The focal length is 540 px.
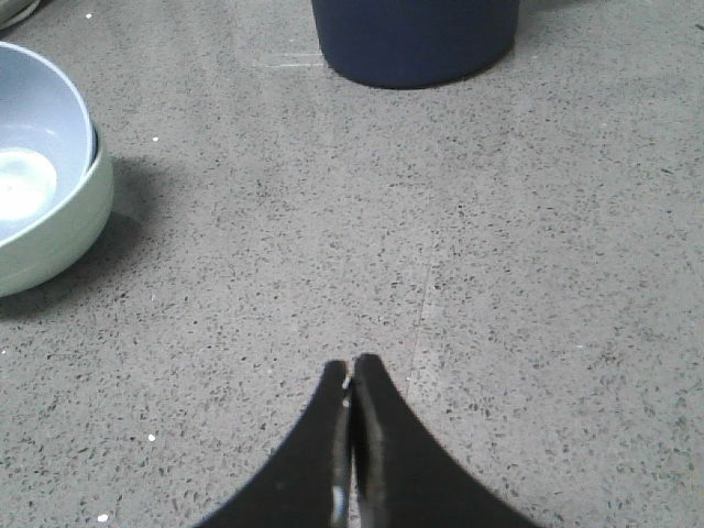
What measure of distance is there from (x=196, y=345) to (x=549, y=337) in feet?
0.554

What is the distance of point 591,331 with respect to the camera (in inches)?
9.71

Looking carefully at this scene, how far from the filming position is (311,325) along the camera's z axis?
10.63 inches

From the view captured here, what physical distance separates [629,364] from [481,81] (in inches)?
9.30

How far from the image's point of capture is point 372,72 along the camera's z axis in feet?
1.305

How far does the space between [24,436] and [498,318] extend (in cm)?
22.6

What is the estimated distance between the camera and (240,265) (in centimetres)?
30.4

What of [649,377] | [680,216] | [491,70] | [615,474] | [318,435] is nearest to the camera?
[318,435]

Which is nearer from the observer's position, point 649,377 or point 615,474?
point 615,474

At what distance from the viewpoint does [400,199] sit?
1.059 ft

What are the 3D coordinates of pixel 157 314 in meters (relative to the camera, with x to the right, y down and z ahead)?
(-0.101, 0.033, 0.288)

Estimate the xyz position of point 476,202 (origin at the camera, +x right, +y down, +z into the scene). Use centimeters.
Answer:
(7.4, -2.8, 31.2)

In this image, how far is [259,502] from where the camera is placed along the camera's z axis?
0.215 ft

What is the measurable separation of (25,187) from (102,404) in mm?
167

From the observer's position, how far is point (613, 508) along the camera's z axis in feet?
0.648

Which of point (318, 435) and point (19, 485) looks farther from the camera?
point (19, 485)

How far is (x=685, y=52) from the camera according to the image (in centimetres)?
38.6

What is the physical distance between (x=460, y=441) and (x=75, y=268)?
23.7 cm

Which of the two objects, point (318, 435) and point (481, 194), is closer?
point (318, 435)

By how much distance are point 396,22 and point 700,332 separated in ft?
0.840

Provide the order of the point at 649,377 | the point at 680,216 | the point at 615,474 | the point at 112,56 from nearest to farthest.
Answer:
1. the point at 615,474
2. the point at 649,377
3. the point at 680,216
4. the point at 112,56

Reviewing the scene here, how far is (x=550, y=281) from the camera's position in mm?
268

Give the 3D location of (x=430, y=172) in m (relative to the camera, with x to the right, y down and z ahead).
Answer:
(0.051, -0.049, 0.335)
